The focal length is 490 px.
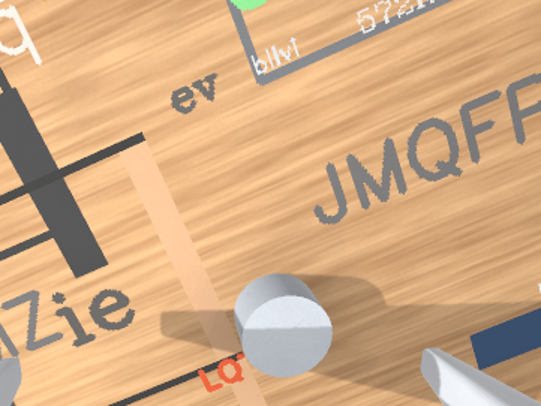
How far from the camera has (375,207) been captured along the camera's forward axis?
0.16m

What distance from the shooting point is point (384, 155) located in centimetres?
15.8

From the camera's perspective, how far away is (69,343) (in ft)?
0.50

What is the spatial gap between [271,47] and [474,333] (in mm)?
119

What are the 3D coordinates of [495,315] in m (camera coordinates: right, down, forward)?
(0.076, 0.039, 0.181)

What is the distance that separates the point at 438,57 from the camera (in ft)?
0.51

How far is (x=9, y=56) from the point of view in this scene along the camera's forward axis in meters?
0.13

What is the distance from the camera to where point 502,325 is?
182 mm

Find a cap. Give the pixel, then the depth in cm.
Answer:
(282, 325), 14.6 cm

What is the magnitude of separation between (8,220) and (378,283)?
12.0 cm

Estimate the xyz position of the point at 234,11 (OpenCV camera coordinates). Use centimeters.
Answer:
(-1.1, -5.3, 14.0)

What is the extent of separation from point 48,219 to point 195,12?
7.4 cm

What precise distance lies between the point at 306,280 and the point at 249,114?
0.06 m

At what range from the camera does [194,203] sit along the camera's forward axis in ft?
0.49

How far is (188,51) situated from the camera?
0.457 ft
